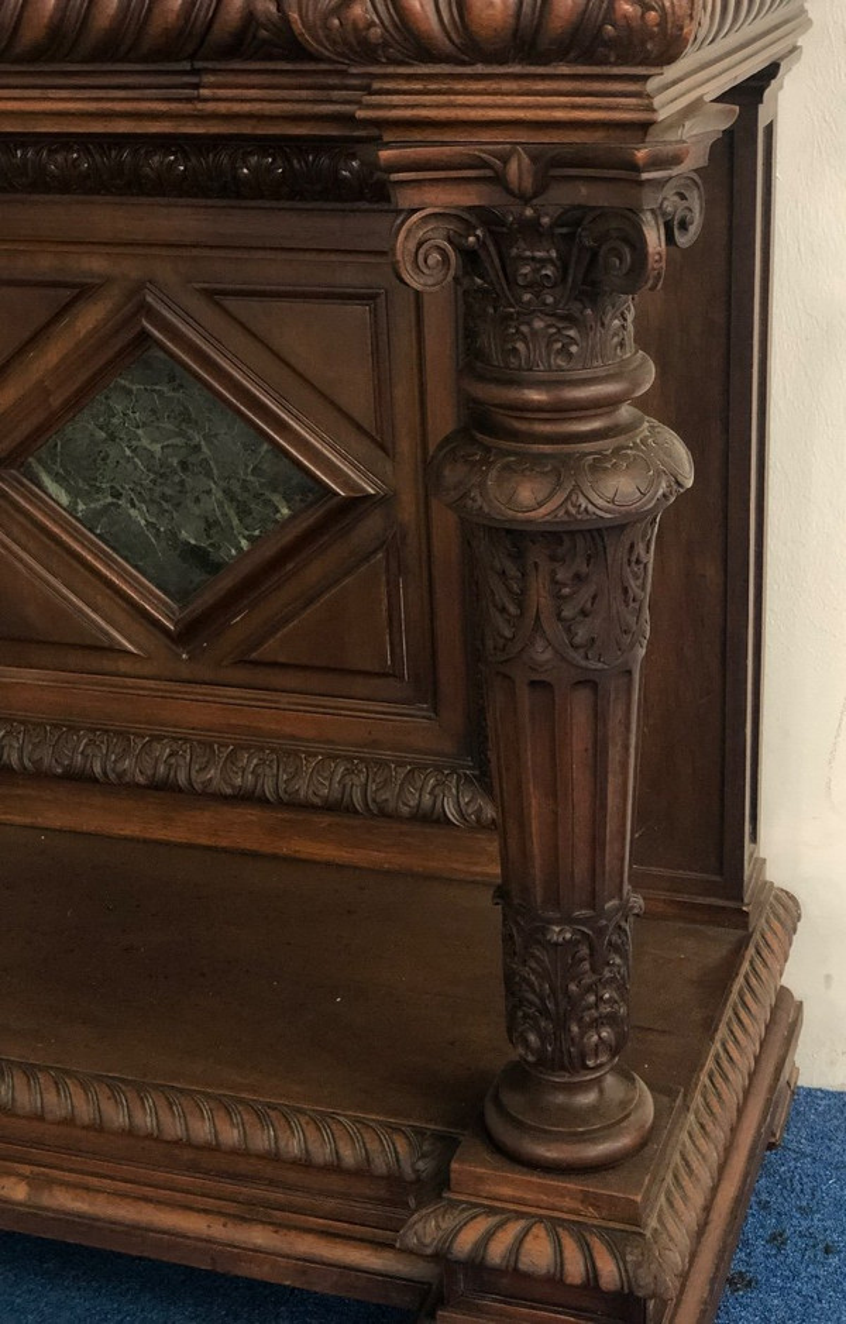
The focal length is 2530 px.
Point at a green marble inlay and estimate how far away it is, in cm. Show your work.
Location: (169, 475)
Opposite edges: (57, 433), (288, 518)
Size in pixels = √((288 - 57)² + (518 - 433)²) = 246 px
True size ≈ 19.0 cm
Depth = focal length × true size / size in pixels = 2530 × 19.0 / 246 = 195.4 cm
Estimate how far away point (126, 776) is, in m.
2.016
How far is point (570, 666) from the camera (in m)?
1.431
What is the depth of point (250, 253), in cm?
183.3
